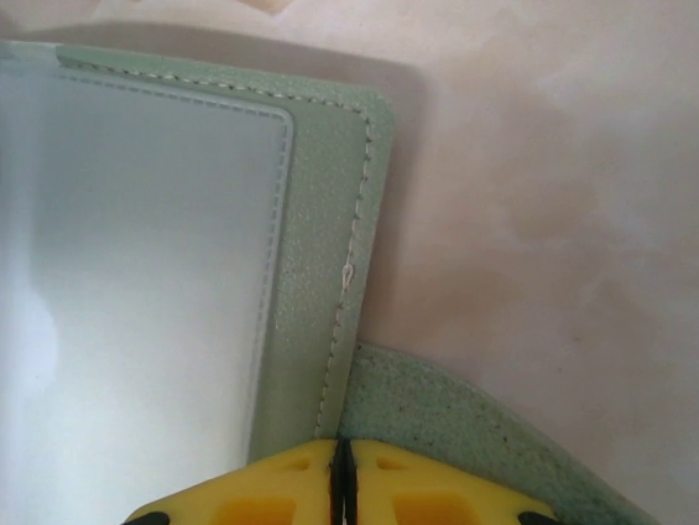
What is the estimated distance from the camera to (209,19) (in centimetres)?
8.3

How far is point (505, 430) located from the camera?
0.264ft

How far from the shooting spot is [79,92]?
0.277 ft

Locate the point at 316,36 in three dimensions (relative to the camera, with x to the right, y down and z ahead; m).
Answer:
(-0.005, -0.036, 0.079)

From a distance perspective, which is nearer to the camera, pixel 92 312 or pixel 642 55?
pixel 642 55

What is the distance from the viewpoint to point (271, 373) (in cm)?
8.4

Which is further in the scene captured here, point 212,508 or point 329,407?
point 329,407

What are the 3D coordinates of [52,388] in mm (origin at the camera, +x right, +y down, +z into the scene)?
(-61, 26, 97)

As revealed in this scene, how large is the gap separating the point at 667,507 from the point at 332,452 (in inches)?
2.19

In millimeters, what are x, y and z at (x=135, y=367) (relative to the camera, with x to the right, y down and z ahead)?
(-41, 20, 91)

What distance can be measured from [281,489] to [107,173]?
2.39 inches

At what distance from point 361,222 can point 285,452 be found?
0.040 m

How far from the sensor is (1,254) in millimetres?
93

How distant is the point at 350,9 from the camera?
7.7 centimetres

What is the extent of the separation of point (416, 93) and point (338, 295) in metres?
0.034

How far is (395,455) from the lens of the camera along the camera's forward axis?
0.080 meters

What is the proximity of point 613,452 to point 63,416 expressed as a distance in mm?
104

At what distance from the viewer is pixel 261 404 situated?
8.6 centimetres

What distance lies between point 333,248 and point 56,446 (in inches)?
2.99

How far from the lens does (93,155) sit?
3.35 inches

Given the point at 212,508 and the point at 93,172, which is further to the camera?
the point at 93,172
